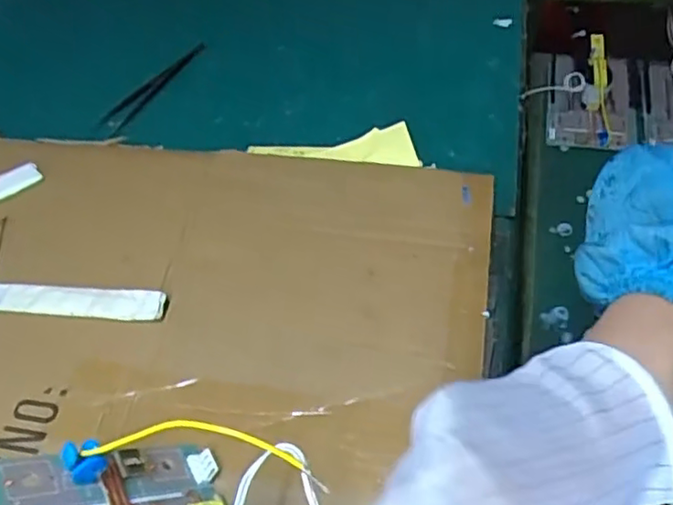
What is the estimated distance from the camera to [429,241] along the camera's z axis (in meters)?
0.409

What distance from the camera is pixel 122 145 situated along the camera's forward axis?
1.630 feet

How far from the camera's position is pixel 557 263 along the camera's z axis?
718mm

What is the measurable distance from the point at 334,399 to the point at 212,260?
5.05 inches

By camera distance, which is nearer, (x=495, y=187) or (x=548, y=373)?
(x=548, y=373)

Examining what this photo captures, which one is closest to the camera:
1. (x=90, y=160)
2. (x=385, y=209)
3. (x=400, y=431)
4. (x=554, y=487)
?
(x=554, y=487)

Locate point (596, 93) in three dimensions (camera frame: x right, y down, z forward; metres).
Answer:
(0.337, -0.206, 0.825)

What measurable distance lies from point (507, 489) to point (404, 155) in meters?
0.269

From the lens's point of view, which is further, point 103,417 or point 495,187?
point 495,187

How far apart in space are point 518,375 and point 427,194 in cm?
16.9

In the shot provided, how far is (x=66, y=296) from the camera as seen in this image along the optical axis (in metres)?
0.397

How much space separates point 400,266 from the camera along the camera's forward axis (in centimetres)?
40.1

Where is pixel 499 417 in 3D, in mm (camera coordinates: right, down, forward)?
(68, 68, 264)

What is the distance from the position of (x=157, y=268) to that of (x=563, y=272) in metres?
0.474

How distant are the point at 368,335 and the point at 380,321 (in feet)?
0.040

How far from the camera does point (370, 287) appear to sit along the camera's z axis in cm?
39.1

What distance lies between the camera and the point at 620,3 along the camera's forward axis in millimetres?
835

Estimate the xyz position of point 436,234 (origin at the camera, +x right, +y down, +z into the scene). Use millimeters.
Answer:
(65, -12, 411)

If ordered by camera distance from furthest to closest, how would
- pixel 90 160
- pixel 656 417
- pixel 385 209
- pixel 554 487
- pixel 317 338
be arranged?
pixel 90 160 → pixel 385 209 → pixel 317 338 → pixel 656 417 → pixel 554 487

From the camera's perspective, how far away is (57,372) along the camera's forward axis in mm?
368

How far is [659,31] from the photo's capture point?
2.983ft

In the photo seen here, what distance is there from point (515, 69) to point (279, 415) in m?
0.361

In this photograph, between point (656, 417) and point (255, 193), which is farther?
point (255, 193)
